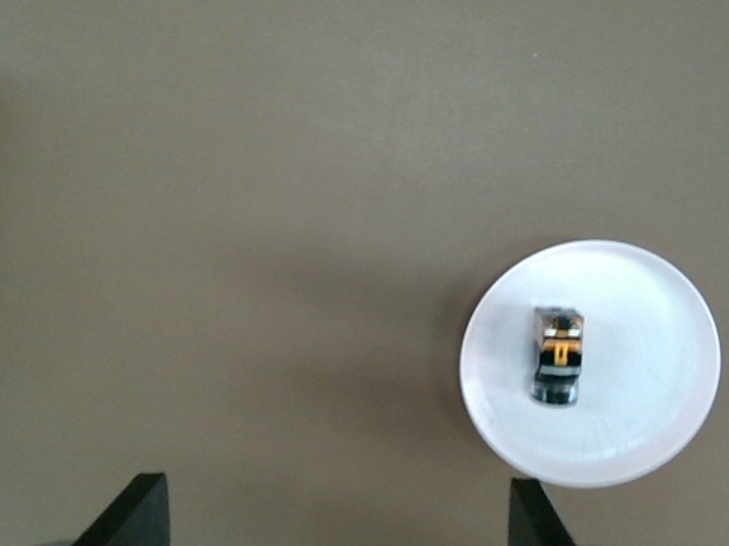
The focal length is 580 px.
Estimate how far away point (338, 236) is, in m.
0.445
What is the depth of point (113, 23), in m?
0.432
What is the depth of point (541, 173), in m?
0.425
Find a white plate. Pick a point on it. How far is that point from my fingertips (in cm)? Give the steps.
Where the fingertips would meet: at (344, 492), depth ~ 16.4 cm
White plate: at (651, 342), depth ~ 43.6 cm
Ahead = object depth - fingertip depth = 43.6 - 16.4 = 27.2 cm
Right of the fingertips ~ 21.3 cm
Down from the fingertips ~ -1.3 cm
Distance = sqrt(ahead**2 + right**2 + down**2) = sqrt(27.2**2 + 21.3**2 + (-1.3)**2) = 34.6 cm
